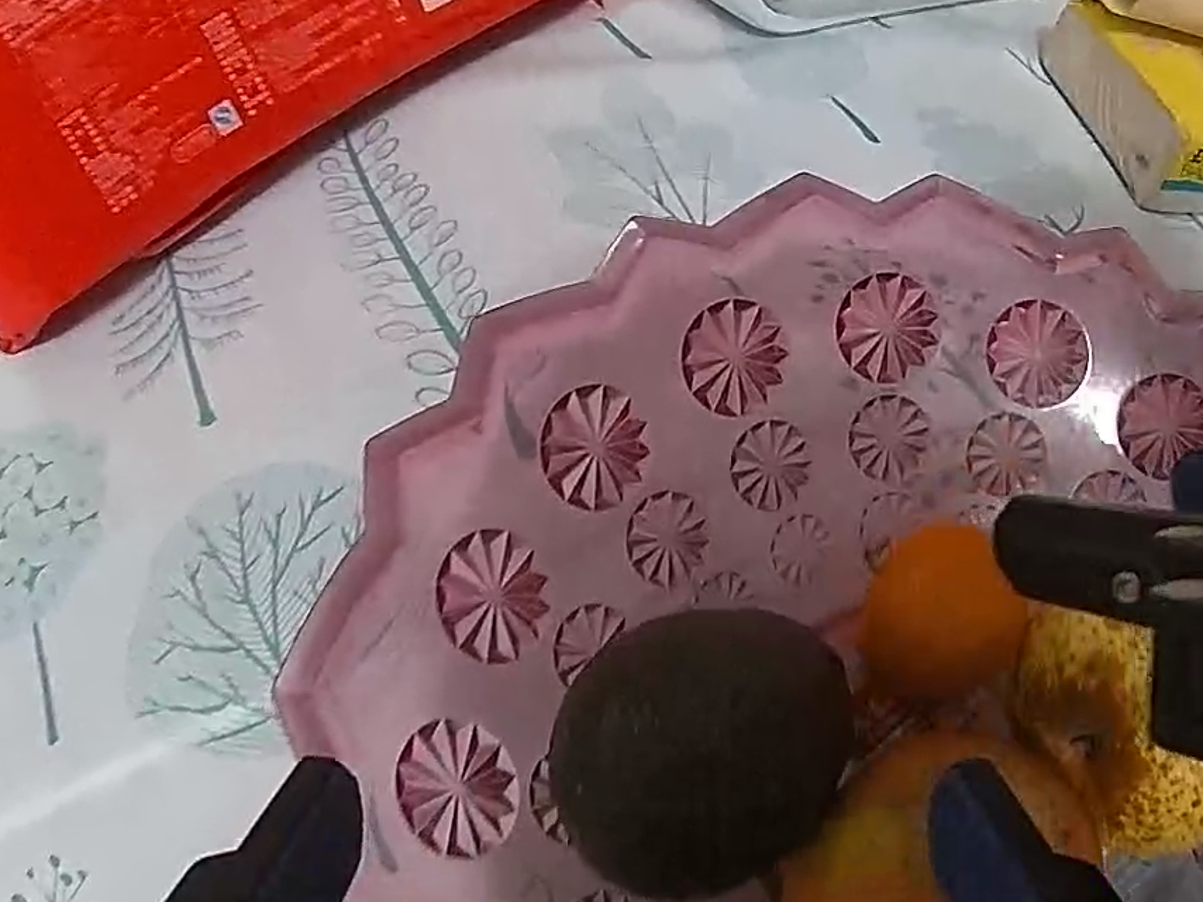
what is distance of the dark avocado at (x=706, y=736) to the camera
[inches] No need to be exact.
6 in
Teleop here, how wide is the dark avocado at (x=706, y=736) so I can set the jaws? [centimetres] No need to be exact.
6 cm
